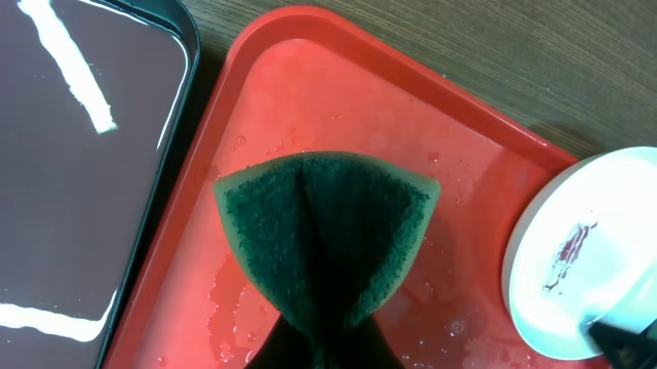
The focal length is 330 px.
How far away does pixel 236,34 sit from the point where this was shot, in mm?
194mm.

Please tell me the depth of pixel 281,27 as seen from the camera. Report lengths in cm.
19.1cm.

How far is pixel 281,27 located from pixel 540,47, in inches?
7.9in.

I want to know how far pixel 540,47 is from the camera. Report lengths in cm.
25.3cm.

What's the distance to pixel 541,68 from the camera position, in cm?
25.6cm.

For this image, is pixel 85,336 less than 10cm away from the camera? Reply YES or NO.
NO.

